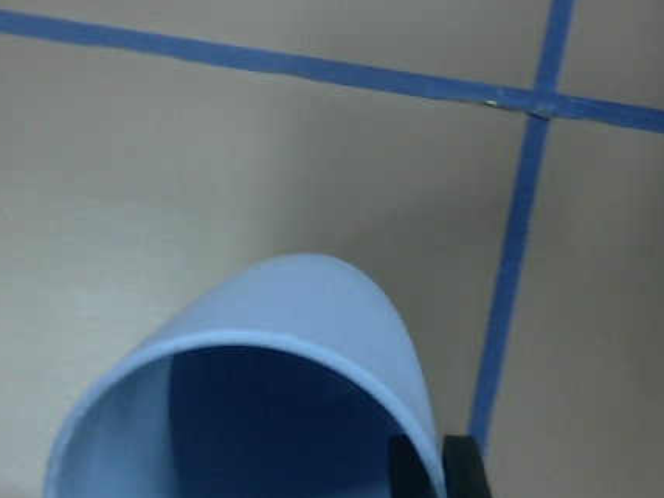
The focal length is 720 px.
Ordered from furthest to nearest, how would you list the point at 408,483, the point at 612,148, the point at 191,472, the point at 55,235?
the point at 55,235
the point at 612,148
the point at 191,472
the point at 408,483

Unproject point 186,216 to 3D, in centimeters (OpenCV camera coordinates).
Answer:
(-5.7, -1.3, 28.8)

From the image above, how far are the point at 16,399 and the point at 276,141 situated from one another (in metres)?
0.149

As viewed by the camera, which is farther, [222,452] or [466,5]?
[466,5]

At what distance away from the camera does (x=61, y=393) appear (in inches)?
11.85

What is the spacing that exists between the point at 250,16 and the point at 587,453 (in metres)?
0.218

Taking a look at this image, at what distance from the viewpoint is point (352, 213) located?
0.925ft

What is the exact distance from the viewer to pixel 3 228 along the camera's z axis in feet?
0.967

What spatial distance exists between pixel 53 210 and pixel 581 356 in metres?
0.217

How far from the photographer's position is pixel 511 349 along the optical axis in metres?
0.283

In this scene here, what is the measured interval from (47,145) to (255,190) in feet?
0.275

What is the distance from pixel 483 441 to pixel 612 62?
15.7 cm

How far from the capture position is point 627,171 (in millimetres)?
273

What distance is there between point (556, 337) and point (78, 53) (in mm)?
218

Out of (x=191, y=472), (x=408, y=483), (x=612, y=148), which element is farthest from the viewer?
(x=612, y=148)

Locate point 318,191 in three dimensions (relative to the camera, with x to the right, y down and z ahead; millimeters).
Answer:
(-5, -23, 282)

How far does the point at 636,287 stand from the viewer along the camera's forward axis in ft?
0.909

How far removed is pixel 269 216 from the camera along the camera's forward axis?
0.935ft

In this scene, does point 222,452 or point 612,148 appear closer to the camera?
point 222,452

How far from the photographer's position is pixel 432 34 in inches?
10.79

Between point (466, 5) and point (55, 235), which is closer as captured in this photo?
point (466, 5)

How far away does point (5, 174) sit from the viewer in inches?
11.50

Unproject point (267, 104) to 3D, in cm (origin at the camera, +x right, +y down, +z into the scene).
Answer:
(-2.5, -5.6, 28.0)
